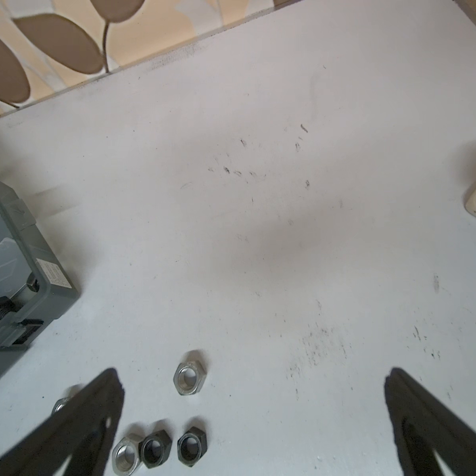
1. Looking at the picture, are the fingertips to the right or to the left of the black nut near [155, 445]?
right
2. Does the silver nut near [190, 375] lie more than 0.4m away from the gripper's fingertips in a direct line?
No
